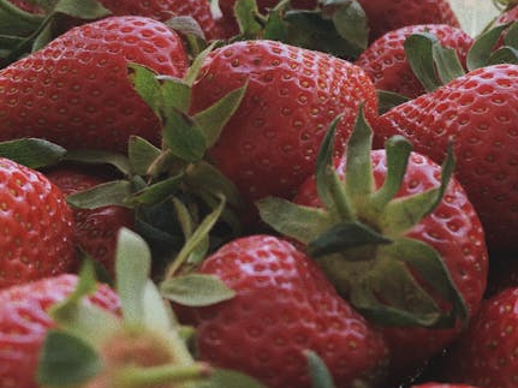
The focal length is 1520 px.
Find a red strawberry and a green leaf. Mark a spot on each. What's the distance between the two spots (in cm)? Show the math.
Red strawberry: at (429, 230), depth ≈ 23.2 cm
Green leaf: at (131, 273), depth ≈ 20.9 cm
Gap across the image ≈ 4.3 cm
Depth gap = 23.2 − 20.9 = 2.3 cm
Distance = √(gap across the image² + depth gap²) = √(4.3² + 2.3²) = 4.9 cm
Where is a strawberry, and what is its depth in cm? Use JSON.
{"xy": [391, 242], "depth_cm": 22.2}
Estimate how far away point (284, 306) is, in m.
0.218
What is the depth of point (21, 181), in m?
0.247
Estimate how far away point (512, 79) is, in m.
0.264
